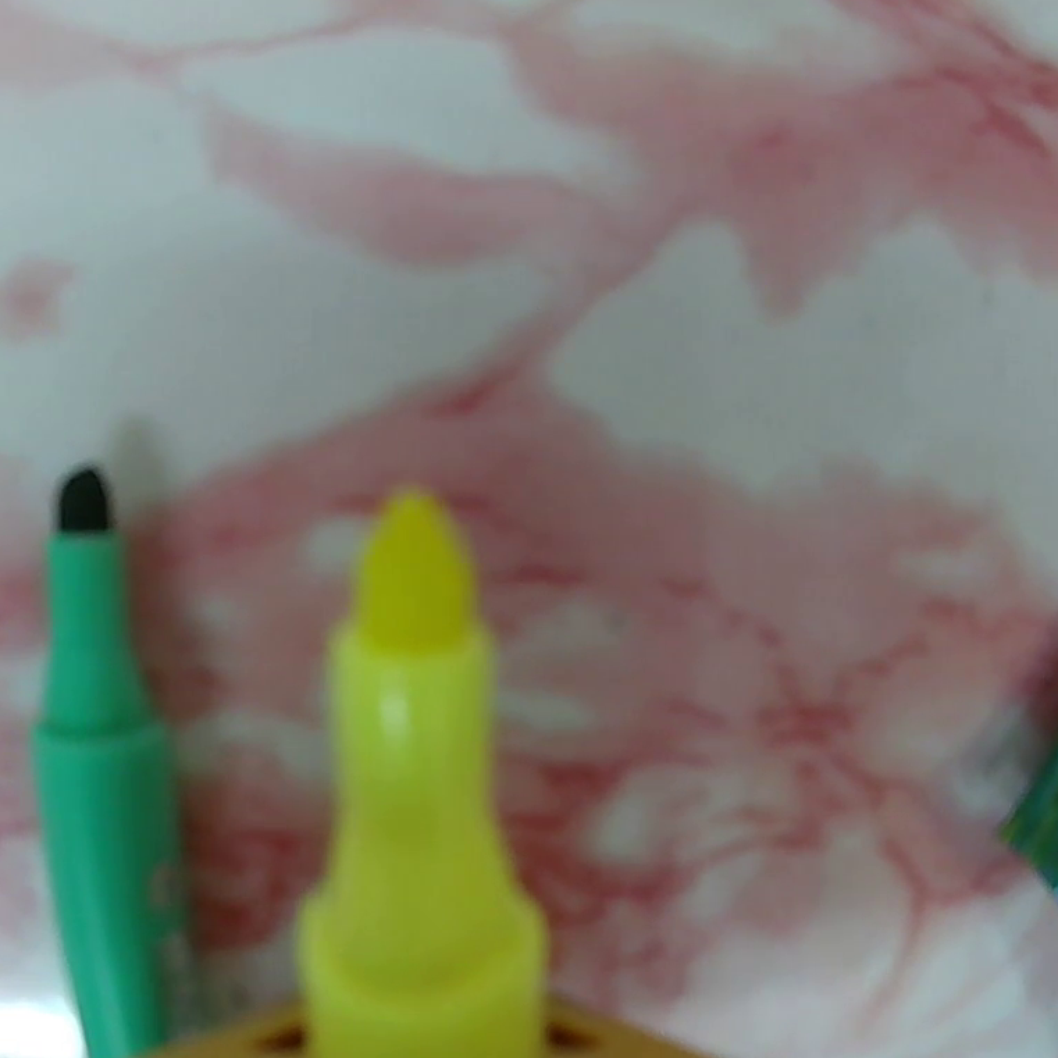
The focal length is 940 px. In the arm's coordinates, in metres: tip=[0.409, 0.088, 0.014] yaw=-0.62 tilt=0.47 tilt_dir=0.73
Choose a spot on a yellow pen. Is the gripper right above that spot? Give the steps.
Yellow pen: at (421, 941)
Spot straight below the gripper: (450, 1039)
Offset right in the picture ≈ -0.007 m
Offset up in the picture ≈ 0.028 m
Picture right, in the arm's axes = (cos(yaw), sin(yaw)) = (cos(-0.62), sin(-0.62)) = (0.814, -0.581)
Picture up, in the arm's axes = (-sin(yaw), cos(yaw)) = (0.581, 0.814)
Move = offset right * picture right + offset up * picture up = -0.007 * (0.814, -0.581) + 0.028 * (0.581, 0.814) = (0.011, 0.027) m
New position = tip + move = (0.409, 0.088) + (0.011, 0.027) = (0.420, 0.115) m
Length of the move = sqrt(0.011^2 + 0.027^2) = 0.029 m
Lined up (within 0.02 m)? 0.029 >= 0.02, so no
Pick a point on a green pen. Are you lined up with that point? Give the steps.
Green pen: at (106, 798)
Spot straight below the gripper: (450, 1039)
Offset right in the picture ≈ -0.034 m
Offset up in the picture ≈ 0.029 m
Picture right, in the arm's axes = (cos(yaw), sin(yaw)) = (cos(-0.62), sin(-0.62)) = (0.814, -0.581)
Picture up, in the arm's axes = (-sin(yaw), cos(yaw)) = (0.581, 0.814)
Move = offset right * picture right + offset up * picture up = -0.034 * (0.814, -0.581) + 0.029 * (0.581, 0.814) = (-0.011, 0.043) m
New position = tip + move = (0.409, 0.088) + (-0.011, 0.043) = (0.398, 0.131) m
Length of the move = sqrt((-0.011)^2 + 0.043^2) = 0.044 m
Lined up (within 0.02 m)? 0.044 >= 0.02, so no
